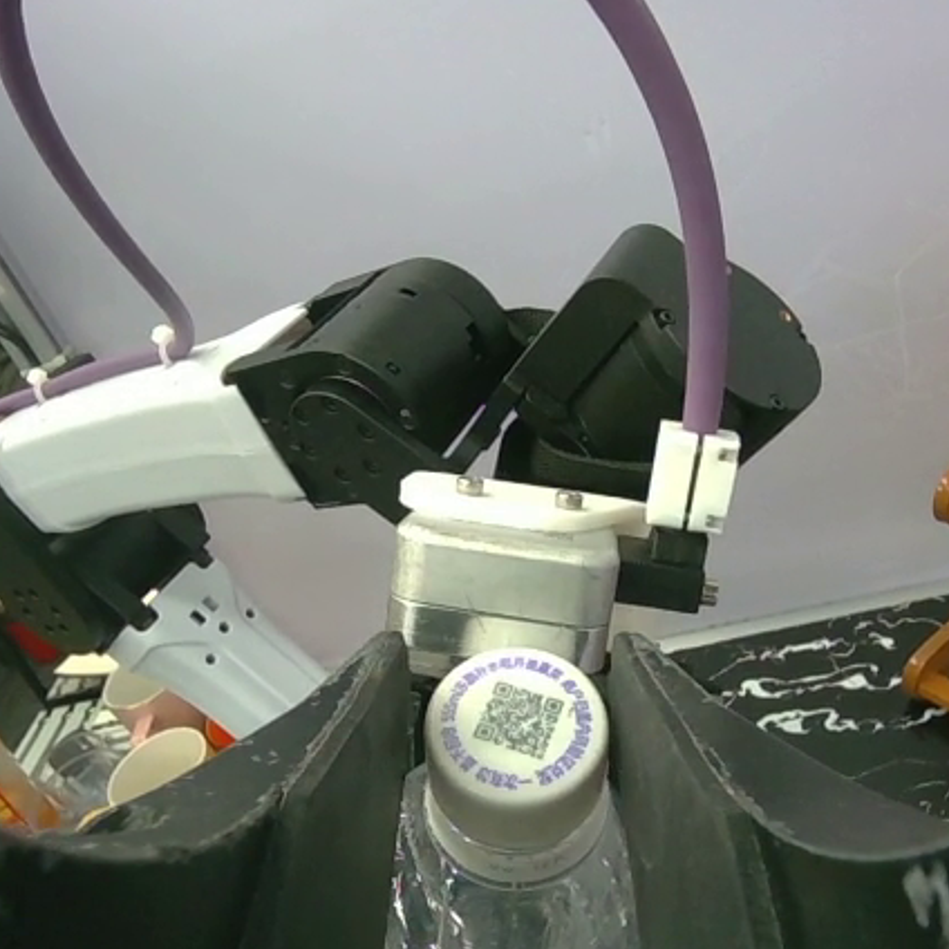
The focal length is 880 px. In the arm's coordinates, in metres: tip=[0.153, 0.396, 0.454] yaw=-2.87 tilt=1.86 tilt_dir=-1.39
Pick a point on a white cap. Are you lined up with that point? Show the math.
White cap: at (513, 755)
Spot straight below the gripper: (502, 647)
Gap right in the image ≈ 0.001 m
Gap up in the image ≈ -0.020 m
Image right, in the arm's axes = (cos(yaw), sin(yaw)) = (cos(-2.87), sin(-2.87)) = (-0.963, -0.268)
Image up, in the arm's axes = (-sin(yaw), cos(yaw)) = (0.268, -0.963)
Move = gap right × image right + gap up × image up = 0.001 × (-0.963, -0.268) + (-0.020) × (0.268, -0.963) = (-0.006, 0.019) m
New position = tip + move = (0.153, 0.396) + (-0.006, 0.019) = (0.147, 0.415) m
Distance to move = √((-0.006)² + 0.019²) = 0.01992 m
Lined up (within 0.02 m)? 0.01992 < 0.02, so yes
